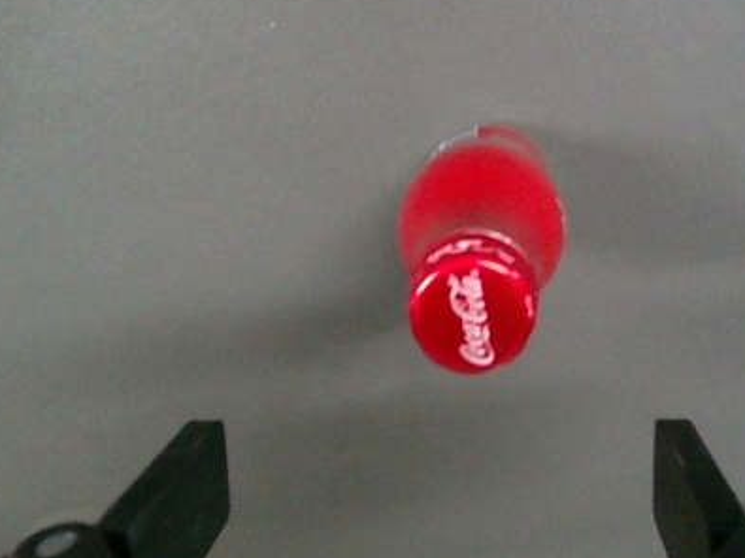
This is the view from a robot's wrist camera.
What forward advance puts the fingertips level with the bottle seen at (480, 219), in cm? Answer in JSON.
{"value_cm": 1.8}

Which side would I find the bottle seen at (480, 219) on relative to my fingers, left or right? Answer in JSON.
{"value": "right"}

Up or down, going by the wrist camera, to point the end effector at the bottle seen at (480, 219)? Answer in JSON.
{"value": "up"}

